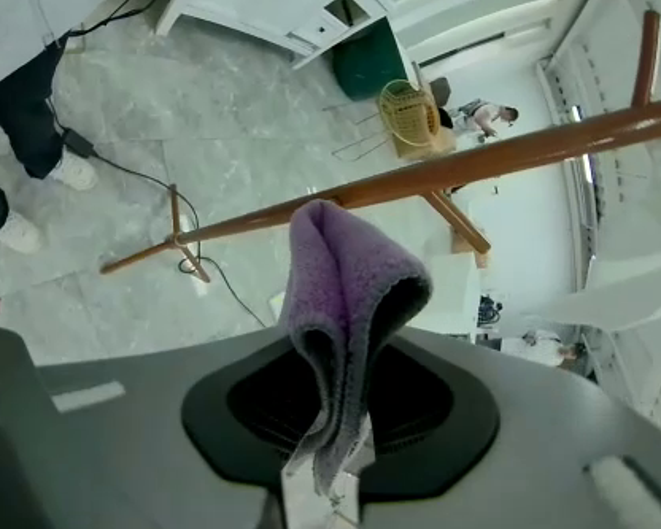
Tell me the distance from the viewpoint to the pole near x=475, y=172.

18.1 centimetres.

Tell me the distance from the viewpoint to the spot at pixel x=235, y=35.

91.6 centimetres.

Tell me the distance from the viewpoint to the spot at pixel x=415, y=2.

121.0 centimetres.

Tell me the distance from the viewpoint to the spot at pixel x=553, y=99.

250.9 centimetres.

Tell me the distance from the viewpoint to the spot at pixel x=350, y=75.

155.1 centimetres.

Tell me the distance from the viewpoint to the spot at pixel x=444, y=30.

170.6 centimetres.

